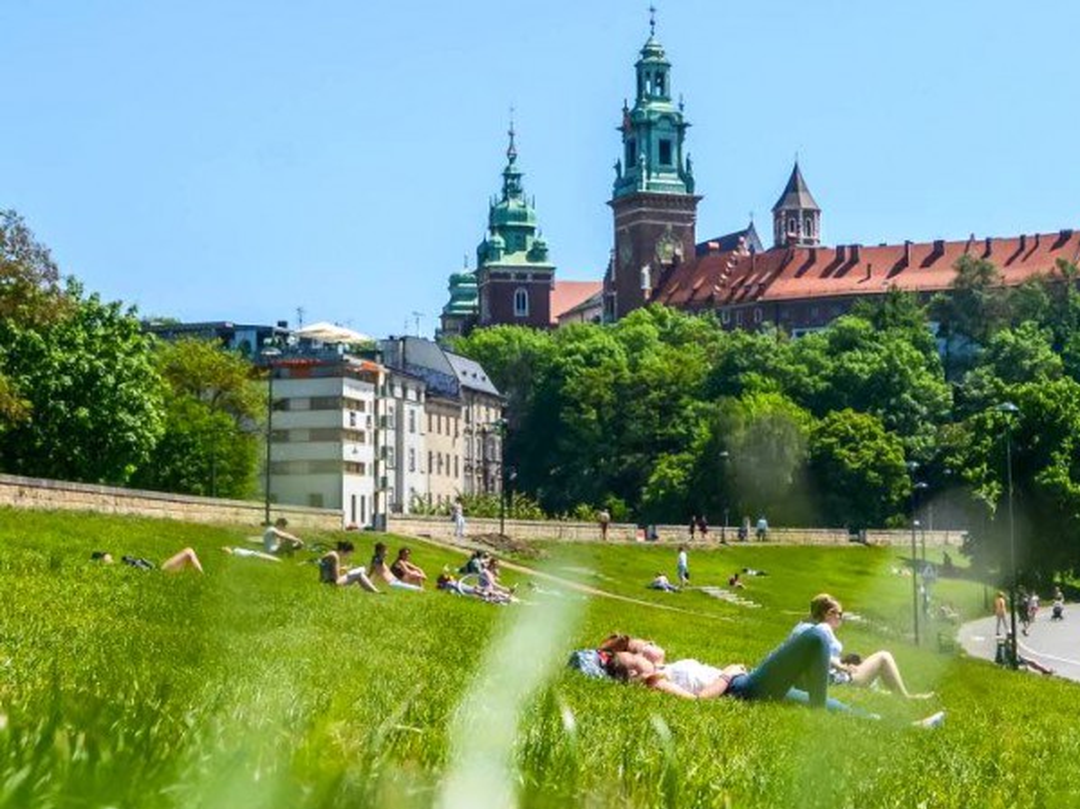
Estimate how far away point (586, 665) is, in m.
17.117
